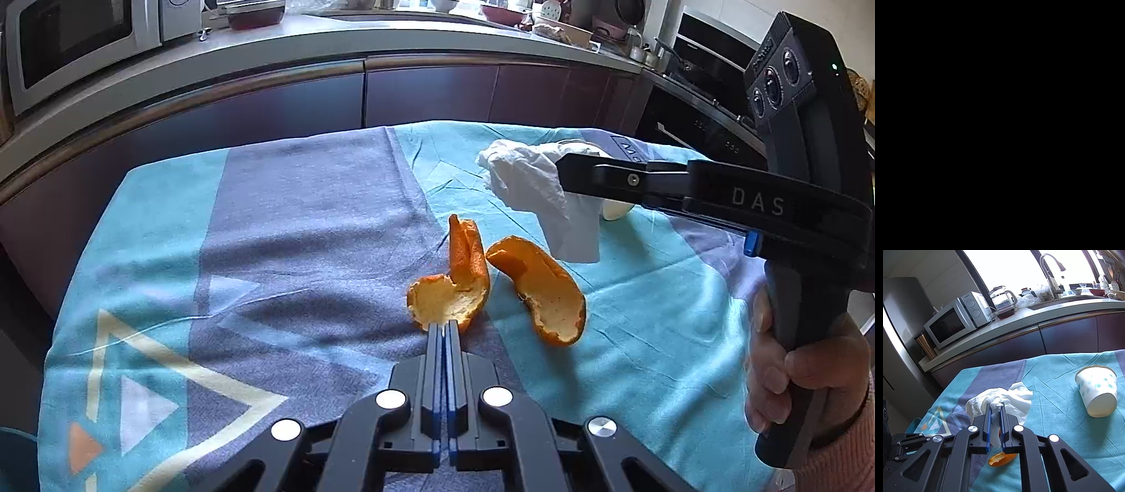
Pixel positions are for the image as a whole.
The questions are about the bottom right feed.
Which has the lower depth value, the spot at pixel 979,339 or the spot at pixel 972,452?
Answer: The spot at pixel 972,452 sits closer.
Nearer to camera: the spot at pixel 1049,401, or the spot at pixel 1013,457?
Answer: Pretty sure it's the spot at pixel 1013,457.
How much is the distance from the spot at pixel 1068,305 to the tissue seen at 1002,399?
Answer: Around 21.0 inches.
